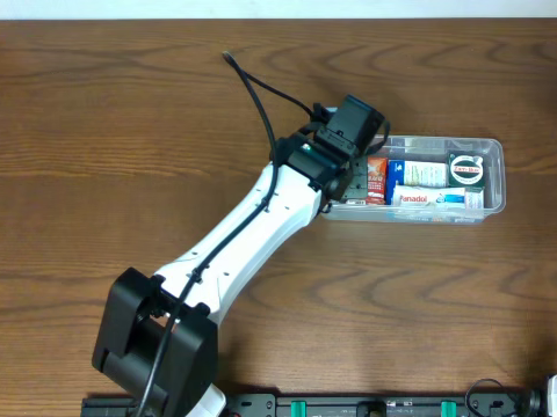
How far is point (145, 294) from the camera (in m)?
0.428
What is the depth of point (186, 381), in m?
0.430
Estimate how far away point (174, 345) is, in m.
0.422
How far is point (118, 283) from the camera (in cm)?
43.0
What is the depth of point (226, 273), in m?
0.458
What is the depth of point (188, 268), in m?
0.452
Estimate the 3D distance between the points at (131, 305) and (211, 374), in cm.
11.1
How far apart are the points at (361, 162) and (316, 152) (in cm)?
18.0
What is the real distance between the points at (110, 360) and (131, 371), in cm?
2.2
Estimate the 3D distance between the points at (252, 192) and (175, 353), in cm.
16.8
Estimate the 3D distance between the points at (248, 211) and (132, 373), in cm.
17.3
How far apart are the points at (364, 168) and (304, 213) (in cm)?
21.6
